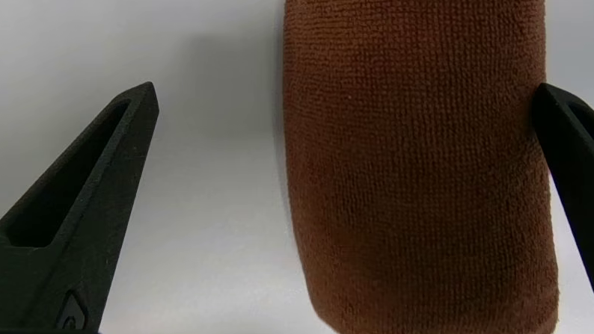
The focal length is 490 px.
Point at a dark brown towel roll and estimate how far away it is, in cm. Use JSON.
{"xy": [413, 64], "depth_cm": 12.3}
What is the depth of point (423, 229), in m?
0.131
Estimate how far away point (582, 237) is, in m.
0.095
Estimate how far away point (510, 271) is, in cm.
13.1
